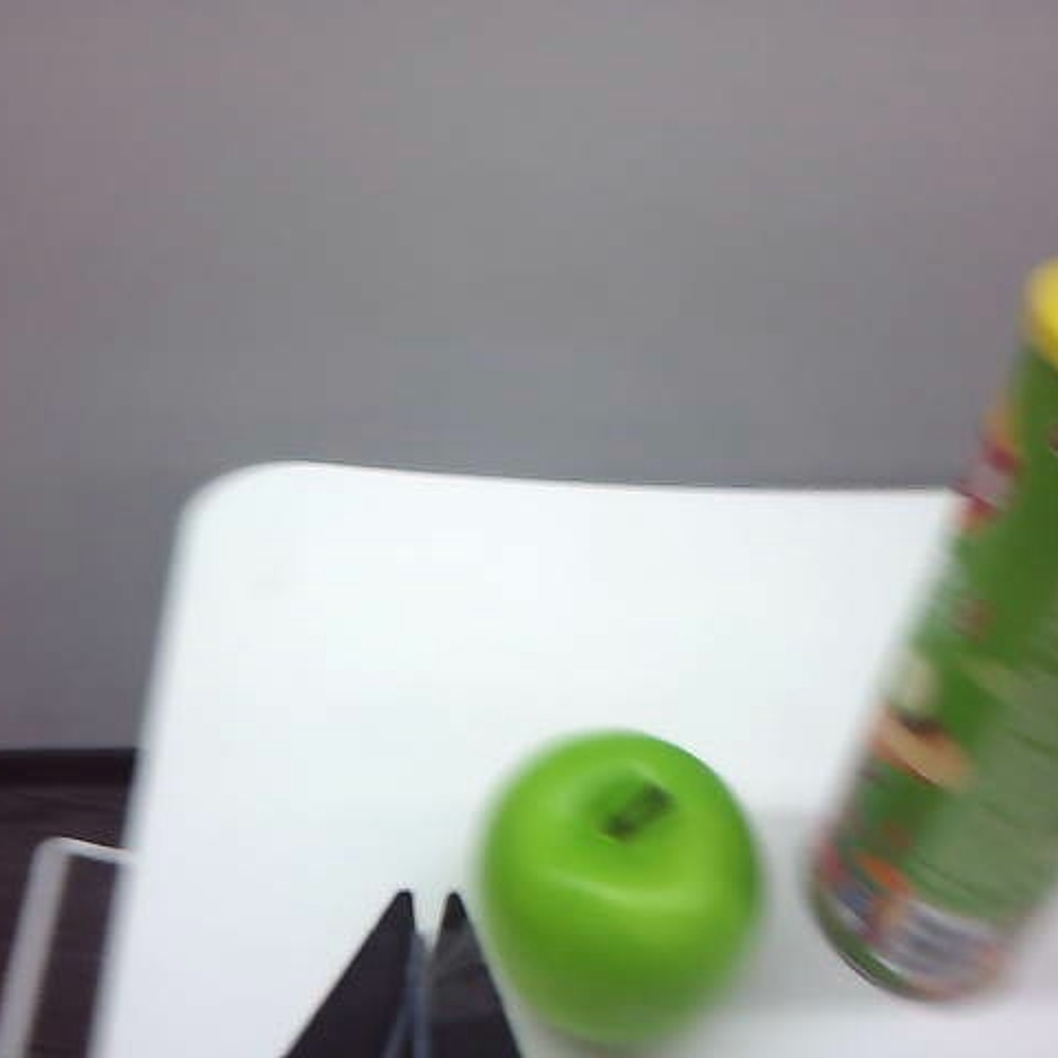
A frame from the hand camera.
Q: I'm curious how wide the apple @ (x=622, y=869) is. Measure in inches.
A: 3.0
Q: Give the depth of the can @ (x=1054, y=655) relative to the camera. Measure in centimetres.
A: 22.1
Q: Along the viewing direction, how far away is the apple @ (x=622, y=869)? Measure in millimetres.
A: 255
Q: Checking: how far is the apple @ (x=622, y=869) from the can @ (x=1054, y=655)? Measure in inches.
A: 4.5
